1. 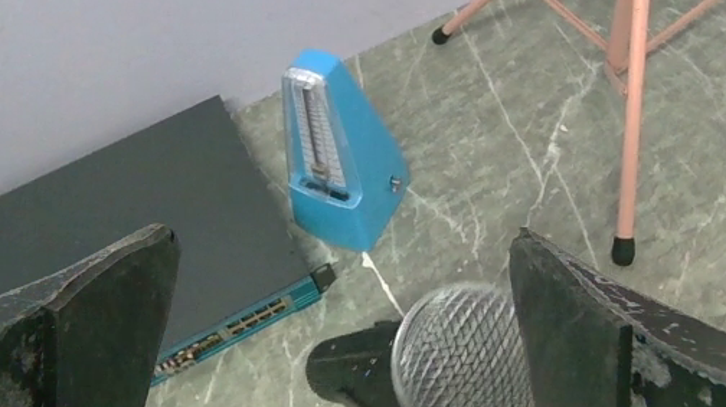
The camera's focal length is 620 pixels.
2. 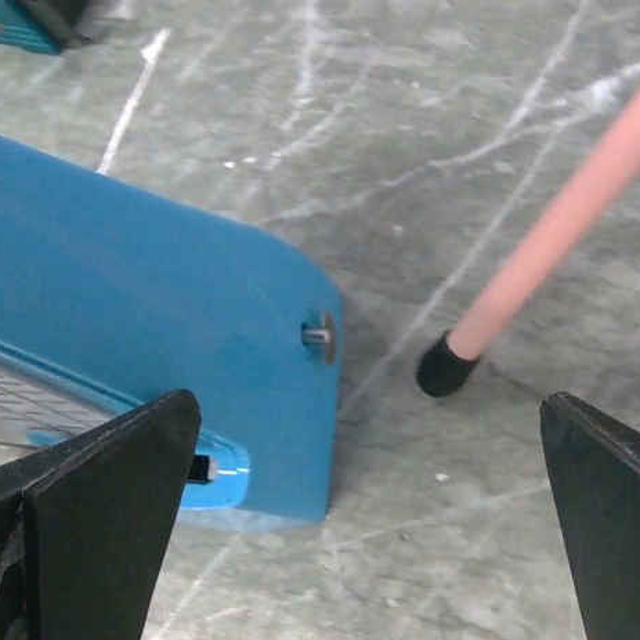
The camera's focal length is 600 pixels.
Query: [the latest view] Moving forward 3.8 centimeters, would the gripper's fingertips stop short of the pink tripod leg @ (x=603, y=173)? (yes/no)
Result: Yes
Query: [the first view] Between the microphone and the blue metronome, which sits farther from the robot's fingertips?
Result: blue metronome
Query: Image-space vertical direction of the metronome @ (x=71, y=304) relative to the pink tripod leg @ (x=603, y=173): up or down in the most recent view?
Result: down
